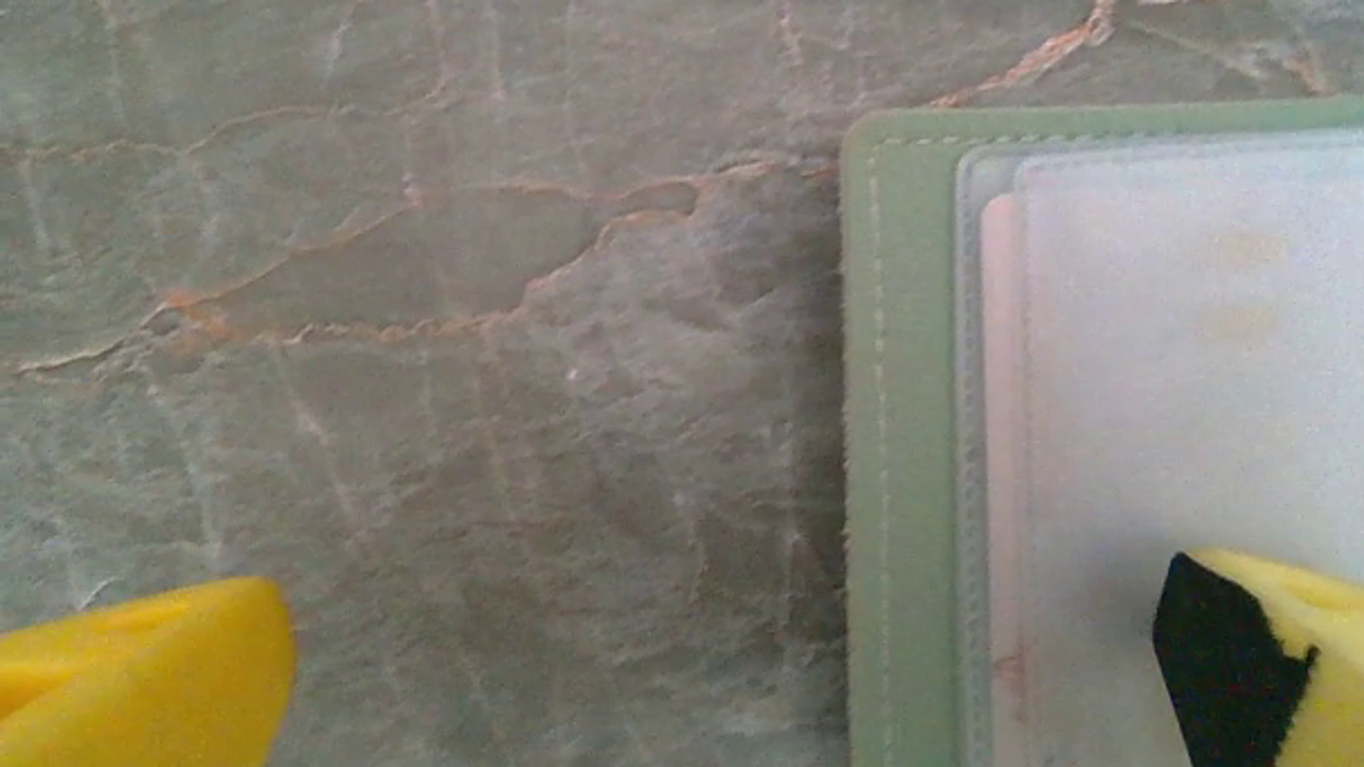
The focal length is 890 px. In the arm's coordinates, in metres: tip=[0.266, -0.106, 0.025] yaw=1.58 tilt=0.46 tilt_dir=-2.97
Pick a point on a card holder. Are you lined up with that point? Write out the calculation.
Card holder: at (901, 473)
Where the gripper would land: (732, 551)
Offset right in the image ≈ 0.021 m
Offset up in the image ≈ 0.011 m
Image right, in the arm's axes = (cos(yaw), sin(yaw)) = (cos(1.58), sin(1.58)) = (-0.009, 1.000)
Image up, in the arm's axes = (-sin(yaw), cos(yaw)) = (-1.000, -0.009)
Move = offset right · image right + offset up · image up = 0.021 · (-0.009, 1.000) + 0.011 · (-1.000, -0.009) = (-0.011, 0.021) m
Target = tip + move = (0.266, -0.106) + (-0.011, 0.021) = (0.255, -0.085) m
Distance to move = √((-0.011)² + 0.021²) = 0.024 m
Lined up (within 0.02 m)? 0.024 ≥ 0.02, so no
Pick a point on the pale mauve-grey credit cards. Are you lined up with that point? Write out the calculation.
Pale mauve-grey credit cards: at (1216, 383)
Where the gripper would land: (732, 551)
Offset right in the image ≈ 0.052 m
Offset up in the image ≈ 0.023 m
Image right, in the arm's axes = (cos(yaw), sin(yaw)) = (cos(1.58), sin(1.58)) = (-0.009, 1.000)
Image up, in the arm's axes = (-sin(yaw), cos(yaw)) = (-1.000, -0.009)
Move = offset right · image right + offset up · image up = 0.052 · (-0.009, 1.000) + 0.023 · (-1.000, -0.009) = (-0.023, 0.052) m
Target = tip + move = (0.266, -0.106) + (-0.023, 0.052) = (0.243, -0.054) m
Distance to move = √((-0.023)² + 0.052²) = 0.057 m
Lined up (within 0.02 m)? 0.057 ≥ 0.02, so no
